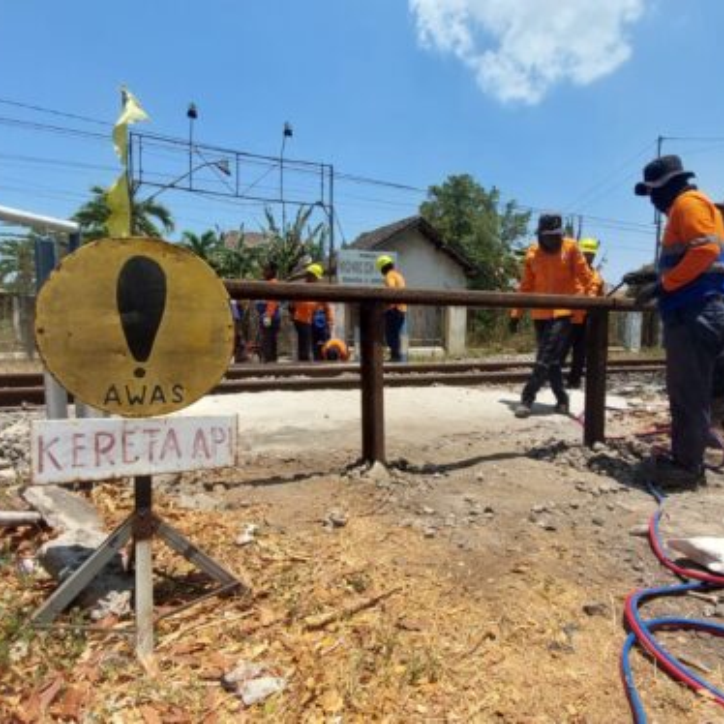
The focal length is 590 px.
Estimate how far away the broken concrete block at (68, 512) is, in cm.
251.0
